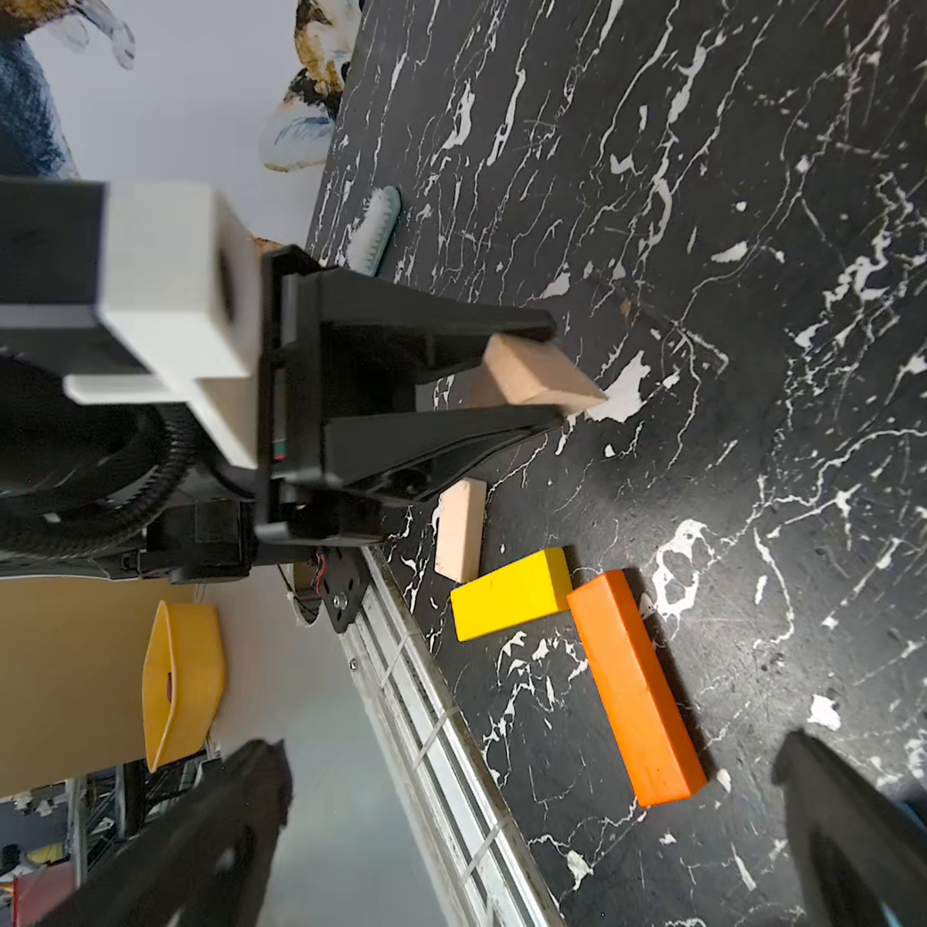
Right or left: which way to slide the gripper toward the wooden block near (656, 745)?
right
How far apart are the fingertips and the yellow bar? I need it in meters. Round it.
0.19 m
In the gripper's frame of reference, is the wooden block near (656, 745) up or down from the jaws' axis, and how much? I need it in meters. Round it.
0.10 m down
